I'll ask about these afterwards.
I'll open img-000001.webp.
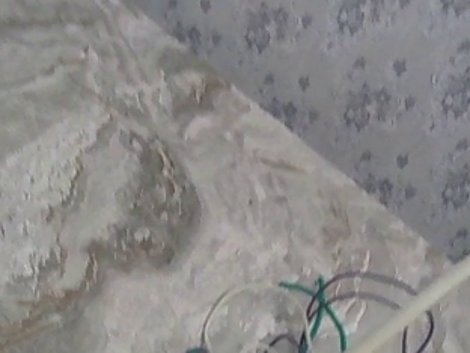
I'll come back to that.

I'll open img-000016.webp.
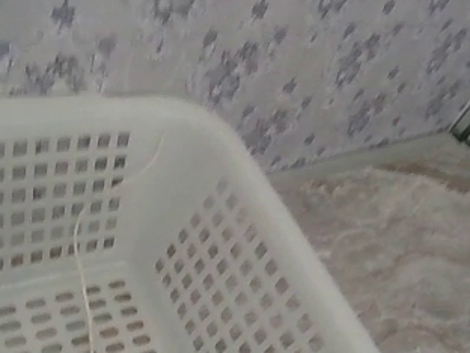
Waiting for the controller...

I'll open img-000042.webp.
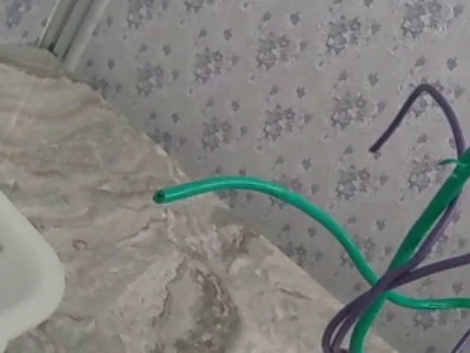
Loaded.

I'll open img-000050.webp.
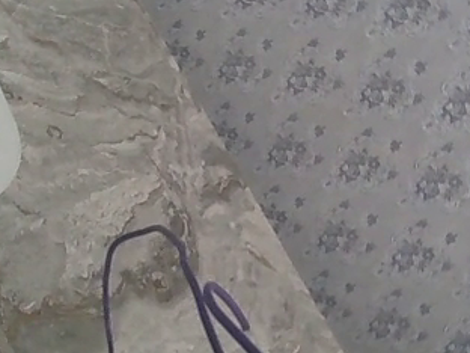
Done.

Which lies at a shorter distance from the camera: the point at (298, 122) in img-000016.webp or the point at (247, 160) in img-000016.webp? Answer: The point at (247, 160) in img-000016.webp
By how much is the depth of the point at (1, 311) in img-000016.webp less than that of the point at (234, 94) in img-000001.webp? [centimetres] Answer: 17.2 cm
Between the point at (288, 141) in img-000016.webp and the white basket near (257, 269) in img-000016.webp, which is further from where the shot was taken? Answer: The point at (288, 141) in img-000016.webp
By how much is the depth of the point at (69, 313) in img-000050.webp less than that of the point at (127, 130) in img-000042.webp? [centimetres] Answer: 33.5 cm
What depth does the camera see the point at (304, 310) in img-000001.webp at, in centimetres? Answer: ~34.3 cm
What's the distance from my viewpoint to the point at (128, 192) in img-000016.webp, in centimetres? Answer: ~32.8 cm
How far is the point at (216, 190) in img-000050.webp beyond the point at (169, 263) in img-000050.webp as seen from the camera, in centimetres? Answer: ~11.2 cm
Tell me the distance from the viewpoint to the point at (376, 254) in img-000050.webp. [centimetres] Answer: ~66.6 cm
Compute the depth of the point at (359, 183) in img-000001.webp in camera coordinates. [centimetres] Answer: ~56.6 cm
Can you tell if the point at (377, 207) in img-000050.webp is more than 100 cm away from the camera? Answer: No
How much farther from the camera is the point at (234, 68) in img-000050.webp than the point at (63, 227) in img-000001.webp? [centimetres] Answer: 41.3 cm
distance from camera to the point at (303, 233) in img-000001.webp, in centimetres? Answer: ~39.8 cm
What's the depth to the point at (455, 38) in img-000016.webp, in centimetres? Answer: ~49.6 cm
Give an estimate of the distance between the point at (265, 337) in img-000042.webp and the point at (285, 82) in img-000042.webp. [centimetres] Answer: ~31.5 cm
